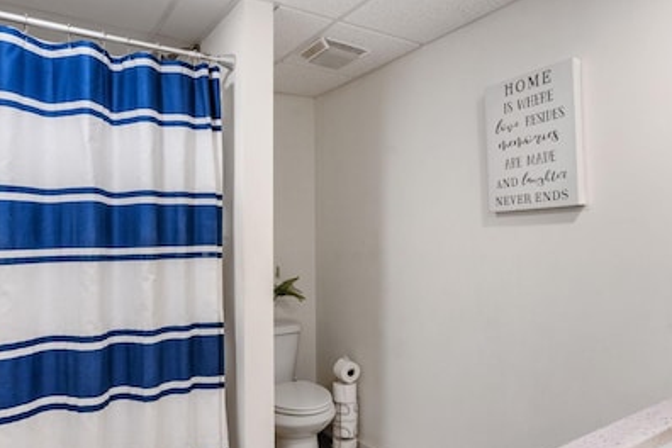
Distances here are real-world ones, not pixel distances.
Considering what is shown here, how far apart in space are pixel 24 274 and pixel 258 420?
933 mm

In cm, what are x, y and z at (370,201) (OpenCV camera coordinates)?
(20, -12, 271)

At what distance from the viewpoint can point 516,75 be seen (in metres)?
1.87

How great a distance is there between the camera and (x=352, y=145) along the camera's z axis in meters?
2.88

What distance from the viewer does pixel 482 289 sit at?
6.59 ft

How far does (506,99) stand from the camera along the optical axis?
1865 mm

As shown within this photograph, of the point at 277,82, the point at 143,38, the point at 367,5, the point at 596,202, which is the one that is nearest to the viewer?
the point at 596,202

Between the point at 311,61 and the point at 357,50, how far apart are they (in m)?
0.28

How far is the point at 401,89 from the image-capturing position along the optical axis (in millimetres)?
2499

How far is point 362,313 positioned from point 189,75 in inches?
59.6

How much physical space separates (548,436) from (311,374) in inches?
69.9

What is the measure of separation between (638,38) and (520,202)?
0.64m

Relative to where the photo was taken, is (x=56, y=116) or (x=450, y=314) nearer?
(x=56, y=116)

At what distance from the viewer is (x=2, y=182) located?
5.25 ft

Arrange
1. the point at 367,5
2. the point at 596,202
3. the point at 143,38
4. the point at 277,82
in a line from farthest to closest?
1. the point at 277,82
2. the point at 143,38
3. the point at 367,5
4. the point at 596,202

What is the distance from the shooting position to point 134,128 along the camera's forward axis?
1.82 metres

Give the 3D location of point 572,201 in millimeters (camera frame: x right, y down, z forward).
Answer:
(813, -76, 1624)

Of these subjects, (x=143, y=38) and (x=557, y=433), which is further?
(x=143, y=38)

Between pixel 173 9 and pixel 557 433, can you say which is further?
pixel 173 9

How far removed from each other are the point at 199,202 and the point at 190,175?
0.11m

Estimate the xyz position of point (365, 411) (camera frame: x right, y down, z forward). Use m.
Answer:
(0.18, 1.06, 2.71)

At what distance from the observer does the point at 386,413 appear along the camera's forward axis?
101 inches

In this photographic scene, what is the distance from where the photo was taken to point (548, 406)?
5.62ft
